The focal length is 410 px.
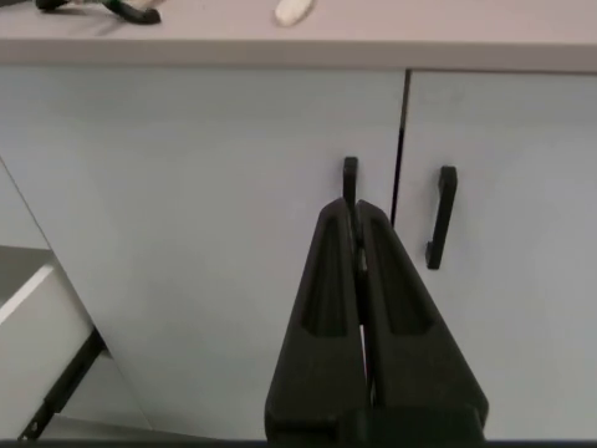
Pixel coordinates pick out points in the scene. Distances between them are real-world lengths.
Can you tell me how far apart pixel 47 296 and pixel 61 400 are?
0.457 feet

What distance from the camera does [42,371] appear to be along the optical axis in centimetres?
52.0

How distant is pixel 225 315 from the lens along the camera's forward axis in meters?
0.517

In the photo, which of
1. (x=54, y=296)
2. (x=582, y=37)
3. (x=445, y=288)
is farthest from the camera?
(x=54, y=296)

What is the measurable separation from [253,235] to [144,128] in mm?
143

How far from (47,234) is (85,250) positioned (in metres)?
0.043

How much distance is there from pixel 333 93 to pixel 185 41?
11.3cm

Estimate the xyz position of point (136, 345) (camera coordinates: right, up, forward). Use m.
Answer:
(-0.233, -0.175, 0.598)

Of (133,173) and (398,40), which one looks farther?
(133,173)

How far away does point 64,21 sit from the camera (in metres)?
0.369

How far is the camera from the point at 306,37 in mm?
281

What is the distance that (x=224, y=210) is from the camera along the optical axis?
408 millimetres

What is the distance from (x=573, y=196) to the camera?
1.104ft

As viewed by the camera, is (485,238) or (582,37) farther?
(485,238)

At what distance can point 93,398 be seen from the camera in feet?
2.443

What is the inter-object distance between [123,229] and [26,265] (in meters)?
0.393

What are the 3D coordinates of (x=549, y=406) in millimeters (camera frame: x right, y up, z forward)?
(353, -258, 547)

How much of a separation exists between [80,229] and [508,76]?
44.3cm

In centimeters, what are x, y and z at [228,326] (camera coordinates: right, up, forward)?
(-9.0, -13.3, 53.2)

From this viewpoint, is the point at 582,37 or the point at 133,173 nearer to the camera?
the point at 582,37

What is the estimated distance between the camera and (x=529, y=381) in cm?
51.7

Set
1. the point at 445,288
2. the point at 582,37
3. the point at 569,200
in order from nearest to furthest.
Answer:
the point at 582,37, the point at 569,200, the point at 445,288

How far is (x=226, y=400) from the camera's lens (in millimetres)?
660
